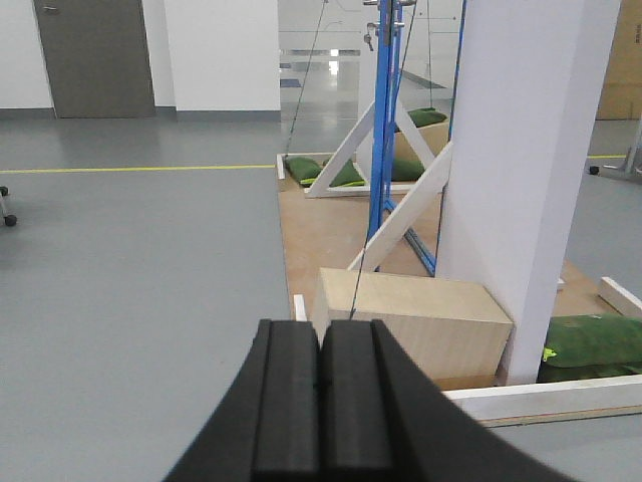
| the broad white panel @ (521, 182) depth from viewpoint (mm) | 1253 |
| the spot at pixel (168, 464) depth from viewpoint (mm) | 1183 |
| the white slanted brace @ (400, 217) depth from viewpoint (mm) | 1751 |
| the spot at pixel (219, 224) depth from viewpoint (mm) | 2526 |
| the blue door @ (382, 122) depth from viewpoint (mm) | 1689 |
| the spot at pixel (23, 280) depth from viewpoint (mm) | 2002 |
